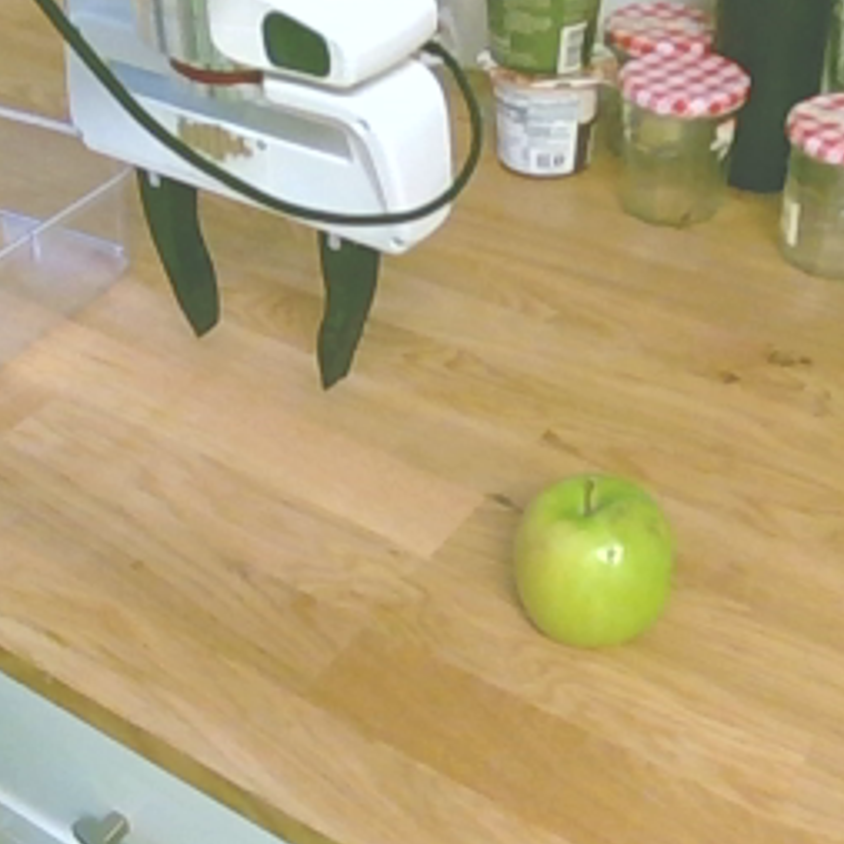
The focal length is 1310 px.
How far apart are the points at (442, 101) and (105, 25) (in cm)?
16.2
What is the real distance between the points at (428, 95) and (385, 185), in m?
0.04
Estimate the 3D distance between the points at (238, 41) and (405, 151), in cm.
7.9
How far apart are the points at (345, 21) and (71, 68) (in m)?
0.17
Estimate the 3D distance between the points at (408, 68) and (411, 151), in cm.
3.5
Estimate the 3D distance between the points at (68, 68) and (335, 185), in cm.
15.6
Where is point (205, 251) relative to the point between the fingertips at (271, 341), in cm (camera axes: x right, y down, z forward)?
-3.3, -4.5, -0.8
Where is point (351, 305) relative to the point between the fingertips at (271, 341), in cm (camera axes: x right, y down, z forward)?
4.6, -1.4, -5.2
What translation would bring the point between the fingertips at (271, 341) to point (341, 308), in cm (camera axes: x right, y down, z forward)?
4.2, -1.2, -5.9
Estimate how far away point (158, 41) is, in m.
0.54
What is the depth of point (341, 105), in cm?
52.7
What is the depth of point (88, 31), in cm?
59.6
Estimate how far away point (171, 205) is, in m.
0.64
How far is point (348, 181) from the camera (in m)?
0.56
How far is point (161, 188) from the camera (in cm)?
63.8
